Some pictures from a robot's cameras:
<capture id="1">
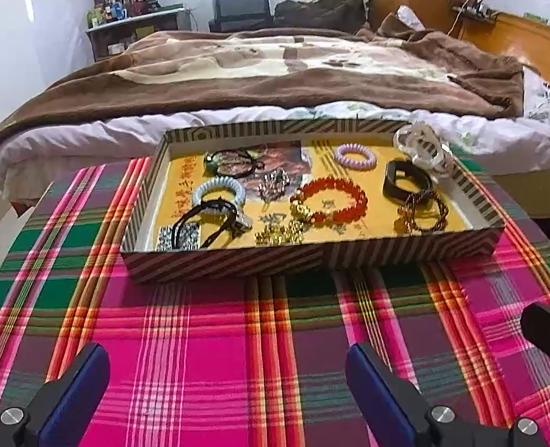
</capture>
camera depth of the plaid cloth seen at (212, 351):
20 centimeters
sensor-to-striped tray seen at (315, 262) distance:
24 centimeters
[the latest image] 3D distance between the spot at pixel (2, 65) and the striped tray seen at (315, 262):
185 centimeters
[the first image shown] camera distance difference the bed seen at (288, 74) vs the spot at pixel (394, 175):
55 centimeters
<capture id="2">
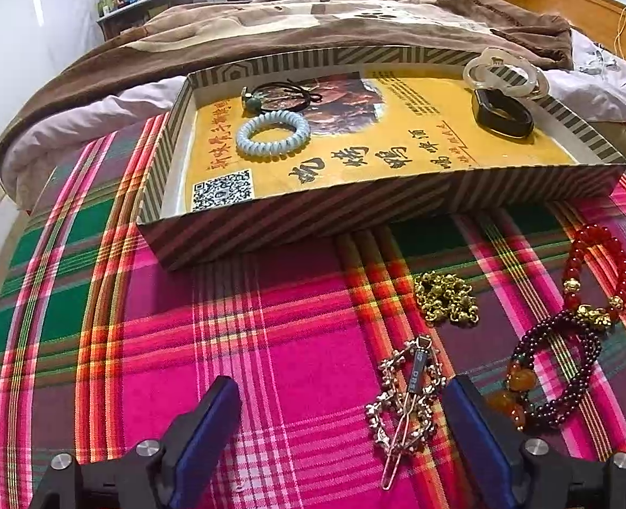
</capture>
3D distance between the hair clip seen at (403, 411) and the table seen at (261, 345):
6 centimeters
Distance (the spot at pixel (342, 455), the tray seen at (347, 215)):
10 centimeters
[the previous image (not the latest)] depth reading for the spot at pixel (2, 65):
114 centimeters
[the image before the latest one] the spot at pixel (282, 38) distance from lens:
158 centimeters
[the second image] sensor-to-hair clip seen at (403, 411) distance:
10 centimeters
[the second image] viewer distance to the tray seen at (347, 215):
15 centimeters
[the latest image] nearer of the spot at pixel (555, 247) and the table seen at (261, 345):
the table seen at (261, 345)
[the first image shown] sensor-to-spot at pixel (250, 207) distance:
32 centimeters
